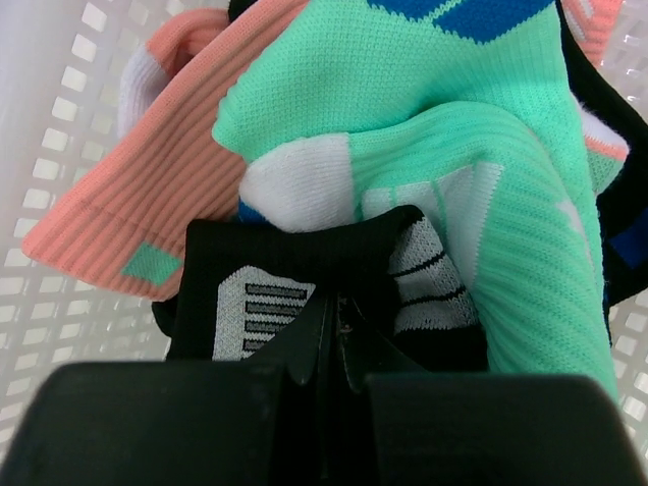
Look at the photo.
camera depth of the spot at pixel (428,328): 12 cm
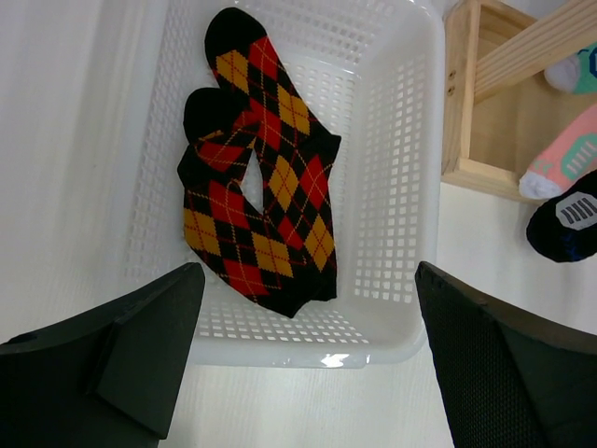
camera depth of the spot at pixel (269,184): 38 cm
